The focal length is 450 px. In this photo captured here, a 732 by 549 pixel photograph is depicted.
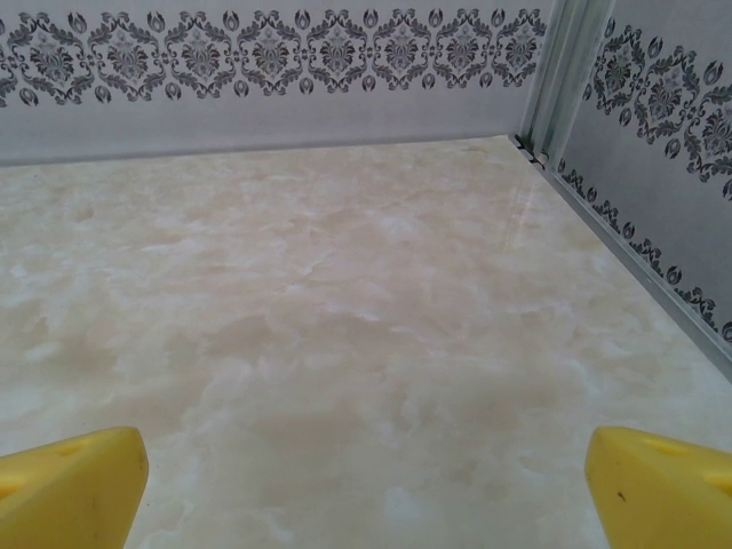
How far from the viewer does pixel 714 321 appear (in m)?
0.321

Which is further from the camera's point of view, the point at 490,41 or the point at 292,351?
the point at 490,41

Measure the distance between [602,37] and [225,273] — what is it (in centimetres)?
38.8

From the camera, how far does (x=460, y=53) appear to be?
1.359 ft

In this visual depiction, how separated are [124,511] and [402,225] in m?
0.269

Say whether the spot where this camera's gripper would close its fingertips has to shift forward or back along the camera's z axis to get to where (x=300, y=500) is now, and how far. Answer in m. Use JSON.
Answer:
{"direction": "forward", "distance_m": 0.093}

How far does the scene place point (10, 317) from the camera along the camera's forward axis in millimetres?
252

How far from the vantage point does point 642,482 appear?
76 millimetres

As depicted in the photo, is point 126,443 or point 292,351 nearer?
point 126,443

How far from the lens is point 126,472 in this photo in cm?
8.6

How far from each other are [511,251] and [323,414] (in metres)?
0.179

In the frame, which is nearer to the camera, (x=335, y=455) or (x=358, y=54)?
(x=335, y=455)

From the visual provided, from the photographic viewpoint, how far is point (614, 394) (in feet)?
0.759

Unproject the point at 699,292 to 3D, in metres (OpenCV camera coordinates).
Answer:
(0.248, 0.010, 0.331)

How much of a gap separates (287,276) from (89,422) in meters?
0.131

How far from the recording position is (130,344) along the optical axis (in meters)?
0.241

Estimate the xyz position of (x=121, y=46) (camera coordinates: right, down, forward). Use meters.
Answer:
(-0.195, -0.186, 0.355)

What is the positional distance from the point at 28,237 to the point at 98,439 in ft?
0.966

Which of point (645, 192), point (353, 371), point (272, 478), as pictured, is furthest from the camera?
point (645, 192)

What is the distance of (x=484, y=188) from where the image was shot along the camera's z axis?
14.80 inches

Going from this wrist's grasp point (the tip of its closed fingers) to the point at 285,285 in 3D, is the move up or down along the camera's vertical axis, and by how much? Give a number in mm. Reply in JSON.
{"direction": "up", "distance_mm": 32}

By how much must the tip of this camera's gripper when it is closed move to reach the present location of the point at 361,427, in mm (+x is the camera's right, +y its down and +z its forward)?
(-3, 34, 119)

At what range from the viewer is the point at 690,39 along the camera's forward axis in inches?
12.63

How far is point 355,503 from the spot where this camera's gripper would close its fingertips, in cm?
11.0

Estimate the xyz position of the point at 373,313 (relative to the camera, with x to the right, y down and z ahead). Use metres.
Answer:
(0.004, 0.020, 0.265)

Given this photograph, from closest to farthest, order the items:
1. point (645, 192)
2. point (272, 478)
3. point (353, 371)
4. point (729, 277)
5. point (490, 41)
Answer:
point (272, 478) → point (353, 371) → point (729, 277) → point (645, 192) → point (490, 41)

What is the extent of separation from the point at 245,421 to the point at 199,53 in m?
0.311
